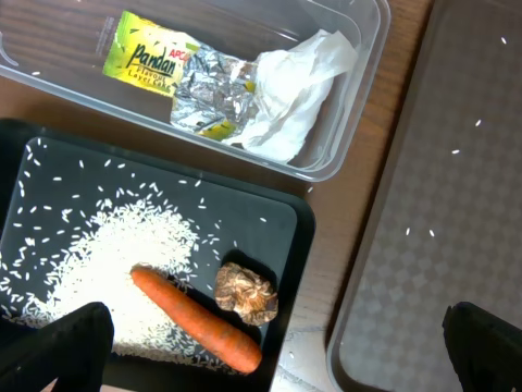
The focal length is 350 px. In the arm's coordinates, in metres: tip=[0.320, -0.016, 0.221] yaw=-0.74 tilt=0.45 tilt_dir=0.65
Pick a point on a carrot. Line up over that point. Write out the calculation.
Carrot: pixel (197, 316)
Spot straight below the gripper: (257, 229)
Offset right in the picture ≈ -0.052 m
Offset up in the picture ≈ -0.073 m
Picture right, in the arm's axes = (cos(yaw), sin(yaw)) = (cos(-0.74), sin(-0.74)) = (0.738, -0.674)
Picture up, in the arm's axes = (-sin(yaw), cos(yaw)) = (0.674, 0.738)
Move = offset right · picture right + offset up · picture up = -0.052 · (0.738, -0.674) + (-0.073) · (0.674, 0.738) = (-0.088, -0.019) m
New position = tip + move = (0.320, -0.016) + (-0.088, -0.019) = (0.232, -0.035) m
Distance to move = √((-0.088)² + (-0.019)²) = 0.090 m
Already lined up (within 0.02 m)? 0.090 ≥ 0.02, so no
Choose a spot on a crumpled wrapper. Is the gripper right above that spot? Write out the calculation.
Crumpled wrapper: pixel (186, 81)
Spot straight below the gripper: (257, 229)
Offset right in the picture ≈ -0.062 m
Offset up in the picture ≈ 0.125 m
Picture right, in the arm's axes = (cos(yaw), sin(yaw)) = (cos(-0.74), sin(-0.74)) = (0.738, -0.674)
Picture up, in the arm's axes = (-sin(yaw), cos(yaw)) = (0.674, 0.738)
Move = offset right · picture right + offset up · picture up = -0.062 · (0.738, -0.674) + 0.125 · (0.674, 0.738) = (0.038, 0.134) m
New position = tip + move = (0.320, -0.016) + (0.038, 0.134) = (0.358, 0.118) m
Distance to move = √(0.038² + 0.134²) = 0.139 m
Lined up (within 0.02 m)? 0.139 ≥ 0.02, so no
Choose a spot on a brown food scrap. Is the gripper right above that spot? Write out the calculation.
Brown food scrap: pixel (246, 293)
Spot straight below the gripper: (257, 229)
Offset right in the picture ≈ -0.010 m
Offset up in the picture ≈ -0.053 m
Picture right, in the arm's axes = (cos(yaw), sin(yaw)) = (cos(-0.74), sin(-0.74)) = (0.738, -0.674)
Picture up, in the arm's axes = (-sin(yaw), cos(yaw)) = (0.674, 0.738)
Move = offset right · picture right + offset up · picture up = -0.010 · (0.738, -0.674) + (-0.053) · (0.674, 0.738) = (-0.043, -0.032) m
New position = tip + move = (0.320, -0.016) + (-0.043, -0.032) = (0.277, -0.048) m
Distance to move = √((-0.043)² + (-0.032)²) = 0.054 m
Lined up (within 0.02 m)? 0.054 ≥ 0.02, so no
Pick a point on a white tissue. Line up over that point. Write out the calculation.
White tissue: pixel (295, 88)
Spot straight below the gripper: (257, 229)
Offset right in the picture ≈ 0.027 m
Offset up in the picture ≈ 0.118 m
Picture right, in the arm's axes = (cos(yaw), sin(yaw)) = (cos(-0.74), sin(-0.74)) = (0.738, -0.674)
Picture up, in the arm's axes = (-sin(yaw), cos(yaw)) = (0.674, 0.738)
Move = offset right · picture right + offset up · picture up = 0.027 · (0.738, -0.674) + 0.118 · (0.674, 0.738) = (0.099, 0.069) m
New position = tip + move = (0.320, -0.016) + (0.099, 0.069) = (0.419, 0.053) m
Distance to move = √(0.099² + 0.069²) = 0.121 m
Already lined up (within 0.02 m)? 0.121 ≥ 0.02, so no
